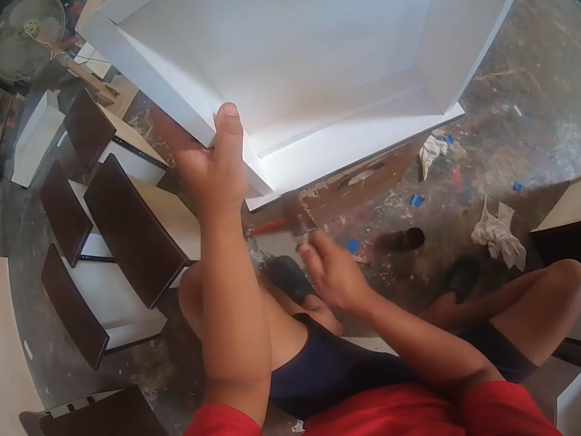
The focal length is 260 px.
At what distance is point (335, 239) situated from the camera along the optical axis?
85.8cm

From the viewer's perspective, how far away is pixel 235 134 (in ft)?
0.698

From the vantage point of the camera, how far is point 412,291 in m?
0.749

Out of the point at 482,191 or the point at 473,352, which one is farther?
the point at 482,191

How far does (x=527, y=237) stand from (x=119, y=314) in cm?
152.9

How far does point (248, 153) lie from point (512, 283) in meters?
0.654

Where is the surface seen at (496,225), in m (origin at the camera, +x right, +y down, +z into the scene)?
(0.731, 0.037, 0.730)

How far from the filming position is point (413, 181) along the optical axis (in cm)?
83.0

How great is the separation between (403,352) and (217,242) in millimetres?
314

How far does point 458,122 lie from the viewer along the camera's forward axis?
2.700ft

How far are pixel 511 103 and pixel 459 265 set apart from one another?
0.816 m

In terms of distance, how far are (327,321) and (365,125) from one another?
1.668 feet

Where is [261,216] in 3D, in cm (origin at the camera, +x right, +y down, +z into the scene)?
(-9.9, -0.5, 89.1)

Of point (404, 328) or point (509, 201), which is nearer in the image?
point (404, 328)

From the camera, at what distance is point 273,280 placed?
0.896 m

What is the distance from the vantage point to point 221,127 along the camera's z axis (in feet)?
0.691

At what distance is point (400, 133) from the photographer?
0.394 meters

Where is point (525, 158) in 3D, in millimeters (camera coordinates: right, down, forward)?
(974, -238, 750)

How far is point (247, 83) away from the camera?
406 millimetres

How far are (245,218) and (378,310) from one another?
62.4 centimetres
